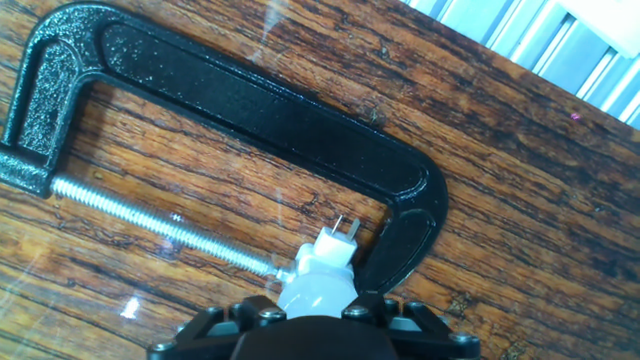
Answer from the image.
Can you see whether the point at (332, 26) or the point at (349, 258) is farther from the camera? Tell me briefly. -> the point at (349, 258)
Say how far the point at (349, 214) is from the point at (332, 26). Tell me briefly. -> Approximately 13.5 centimetres.
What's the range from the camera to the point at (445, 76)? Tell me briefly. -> 30.5 centimetres.
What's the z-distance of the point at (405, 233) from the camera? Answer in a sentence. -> The point at (405, 233) sits about 33.0 centimetres away.
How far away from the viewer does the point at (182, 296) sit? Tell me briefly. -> Approximately 35.6 centimetres.
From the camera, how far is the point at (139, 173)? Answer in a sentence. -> I'd estimate 31.7 centimetres.
